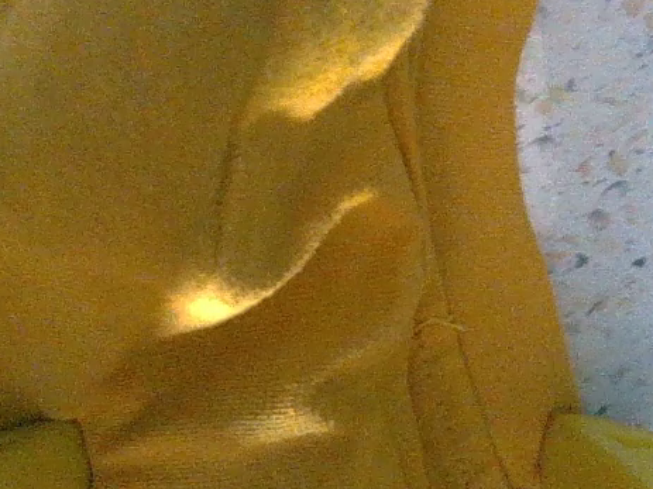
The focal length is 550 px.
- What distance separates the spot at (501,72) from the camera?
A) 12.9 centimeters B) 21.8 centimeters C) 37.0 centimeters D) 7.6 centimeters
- D
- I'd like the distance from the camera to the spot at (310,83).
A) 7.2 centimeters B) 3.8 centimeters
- A
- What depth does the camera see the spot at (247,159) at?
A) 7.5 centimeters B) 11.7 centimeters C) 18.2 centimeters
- A
